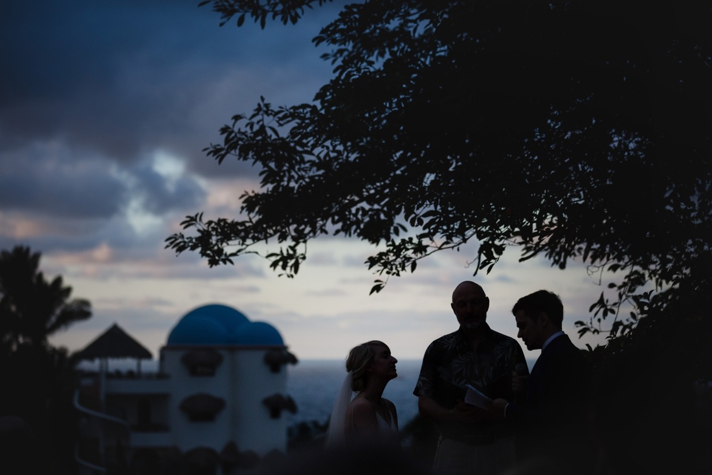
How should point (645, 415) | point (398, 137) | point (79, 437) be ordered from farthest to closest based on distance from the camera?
point (79, 437) > point (398, 137) > point (645, 415)

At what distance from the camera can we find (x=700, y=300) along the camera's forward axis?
29.1 ft

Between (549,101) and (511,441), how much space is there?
5.01 m

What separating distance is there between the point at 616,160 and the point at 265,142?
5.49 m

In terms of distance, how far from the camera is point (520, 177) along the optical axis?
30.8ft

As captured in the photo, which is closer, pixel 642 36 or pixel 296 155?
pixel 642 36

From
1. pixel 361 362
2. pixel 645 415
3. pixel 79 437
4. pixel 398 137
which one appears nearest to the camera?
pixel 361 362

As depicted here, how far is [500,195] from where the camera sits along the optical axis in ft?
28.0

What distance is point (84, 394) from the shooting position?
50562 mm

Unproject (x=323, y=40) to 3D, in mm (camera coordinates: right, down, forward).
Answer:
(-526, -3164, 12000)

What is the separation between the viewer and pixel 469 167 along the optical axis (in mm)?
10266

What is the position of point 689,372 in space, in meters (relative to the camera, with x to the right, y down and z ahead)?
(3.99, 1.62, 8.93)

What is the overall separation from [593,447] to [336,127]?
376 inches

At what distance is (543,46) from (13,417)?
7.76m

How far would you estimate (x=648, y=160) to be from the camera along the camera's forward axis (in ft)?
31.6

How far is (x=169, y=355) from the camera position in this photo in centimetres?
5259

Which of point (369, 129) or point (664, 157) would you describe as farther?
point (369, 129)

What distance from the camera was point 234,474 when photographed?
158cm

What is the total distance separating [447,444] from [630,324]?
4458mm

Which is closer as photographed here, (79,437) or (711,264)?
(711,264)

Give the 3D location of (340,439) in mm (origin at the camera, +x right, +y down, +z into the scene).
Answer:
(-32, 408, 1513)

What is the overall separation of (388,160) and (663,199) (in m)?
3.91

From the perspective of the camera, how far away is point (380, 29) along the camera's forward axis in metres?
12.8
